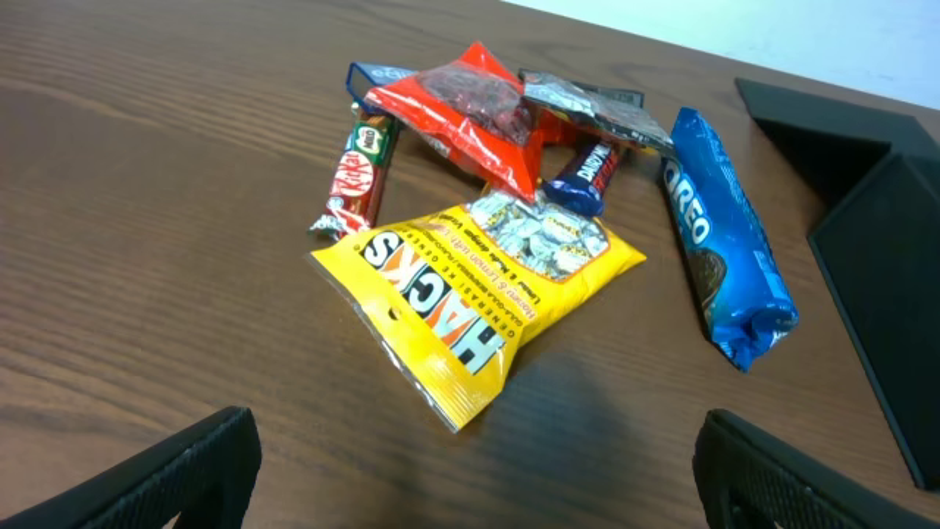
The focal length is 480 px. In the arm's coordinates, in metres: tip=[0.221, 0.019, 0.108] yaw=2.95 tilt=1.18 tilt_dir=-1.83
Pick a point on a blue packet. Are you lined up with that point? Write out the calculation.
Blue packet: pixel (367, 75)
Spot straight below the gripper: below the picture
Offset right in the picture ~ -0.060 m
Offset up in the picture ~ 0.265 m
Picture right, in the arm's axes = (cos(yaw), sin(yaw)) = (cos(2.95), sin(2.95)) = (-0.982, 0.190)
Picture up, in the arm's axes = (-sin(yaw), cos(yaw)) = (-0.190, -0.982)
Move = offset right * picture right + offset up * picture up = -0.060 * (-0.982, 0.190) + 0.265 * (-0.190, -0.982) = (0.009, -0.272) m
Target = tip + move = (0.221, 0.019) + (0.009, -0.272) = (0.230, -0.253) m
Distance to move = sqrt(0.009**2 + (-0.272)**2) = 0.272 m
Lined up (within 0.02 m)? 0.272 >= 0.02, so no
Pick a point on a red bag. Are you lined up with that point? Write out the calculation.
Red bag: pixel (458, 102)
Spot straight below the gripper: below the picture
Offset right in the picture ~ 0.001 m
Offset up in the picture ~ 0.227 m
Picture right, in the arm's axes = (cos(yaw), sin(yaw)) = (cos(2.95), sin(2.95)) = (-0.982, 0.190)
Picture up, in the arm's axes = (-sin(yaw), cos(yaw)) = (-0.190, -0.982)
Move = offset right * picture right + offset up * picture up = 0.001 * (-0.982, 0.190) + 0.227 * (-0.190, -0.982) = (-0.044, -0.223) m
Target = tip + move = (0.221, 0.019) + (-0.044, -0.223) = (0.177, -0.204) m
Distance to move = sqrt((-0.044)**2 + (-0.223)**2) = 0.227 m
Lined up (within 0.02 m)? 0.227 >= 0.02, so no
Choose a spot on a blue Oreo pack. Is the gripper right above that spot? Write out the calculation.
Blue Oreo pack: pixel (749, 309)
Spot straight below the gripper: below the picture
Offset right in the picture ~ 0.159 m
Offset up in the picture ~ 0.108 m
Picture right, in the arm's axes = (cos(yaw), sin(yaw)) = (cos(2.95), sin(2.95)) = (-0.982, 0.190)
Picture up, in the arm's axes = (-sin(yaw), cos(yaw)) = (-0.190, -0.982)
Move = offset right * picture right + offset up * picture up = 0.159 * (-0.982, 0.190) + 0.108 * (-0.190, -0.982) = (-0.177, -0.076) m
Target = tip + move = (0.221, 0.019) + (-0.177, -0.076) = (0.044, -0.057) m
Distance to move = sqrt((-0.177)**2 + (-0.076)**2) = 0.193 m
Lined up (within 0.02 m)? 0.193 >= 0.02, so no
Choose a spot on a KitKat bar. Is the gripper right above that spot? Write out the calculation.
KitKat bar: pixel (354, 200)
Spot straight below the gripper: below the picture
Offset right in the picture ~ -0.054 m
Offset up in the picture ~ 0.173 m
Picture right, in the arm's axes = (cos(yaw), sin(yaw)) = (cos(2.95), sin(2.95)) = (-0.982, 0.190)
Picture up, in the arm's axes = (-sin(yaw), cos(yaw)) = (-0.190, -0.982)
Move = offset right * picture right + offset up * picture up = -0.054 * (-0.982, 0.190) + 0.173 * (-0.190, -0.982) = (0.020, -0.180) m
Target = tip + move = (0.221, 0.019) + (0.020, -0.180) = (0.241, -0.161) m
Distance to move = sqrt(0.020**2 + (-0.180)**2) = 0.181 m
Lined up (within 0.02 m)? 0.181 >= 0.02, so no
